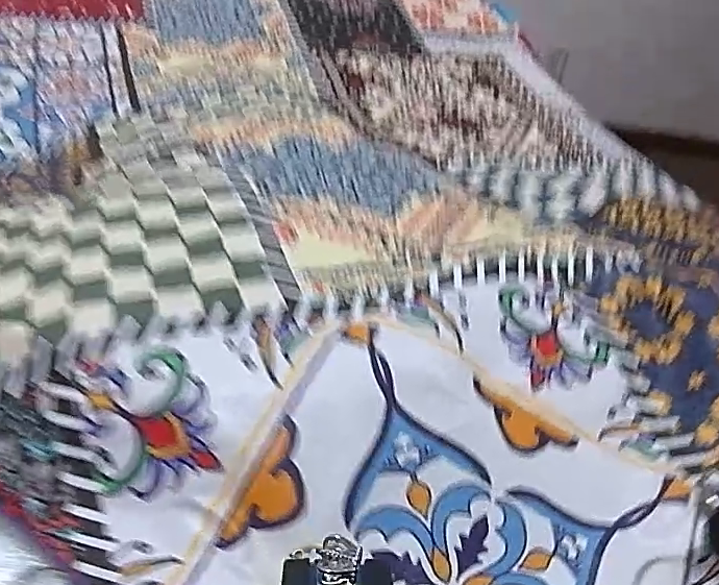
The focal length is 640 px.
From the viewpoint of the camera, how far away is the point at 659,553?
0.18 meters

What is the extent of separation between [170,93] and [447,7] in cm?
38.8

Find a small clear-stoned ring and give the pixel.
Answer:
[337, 554]

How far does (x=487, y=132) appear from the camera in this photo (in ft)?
1.84

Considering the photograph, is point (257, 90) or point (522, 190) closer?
point (522, 190)

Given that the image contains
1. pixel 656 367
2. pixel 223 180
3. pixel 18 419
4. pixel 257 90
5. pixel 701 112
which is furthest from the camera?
pixel 701 112

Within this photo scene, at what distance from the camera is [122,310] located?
0.665 feet

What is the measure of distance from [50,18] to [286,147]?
358 millimetres

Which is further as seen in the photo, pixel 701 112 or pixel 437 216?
pixel 701 112

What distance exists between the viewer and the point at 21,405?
184 millimetres

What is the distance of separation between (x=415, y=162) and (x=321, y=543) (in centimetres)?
35.0

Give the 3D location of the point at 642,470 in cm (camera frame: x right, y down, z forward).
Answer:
(10.1, 5.9, 20.5)

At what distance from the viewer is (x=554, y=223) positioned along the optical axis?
361mm

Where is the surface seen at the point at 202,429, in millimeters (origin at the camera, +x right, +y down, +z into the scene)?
(-46, 39, 181)

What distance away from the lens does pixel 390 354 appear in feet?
0.68

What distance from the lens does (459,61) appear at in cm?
66.2

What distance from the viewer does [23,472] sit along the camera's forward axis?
174mm

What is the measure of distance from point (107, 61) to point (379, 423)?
49.0cm
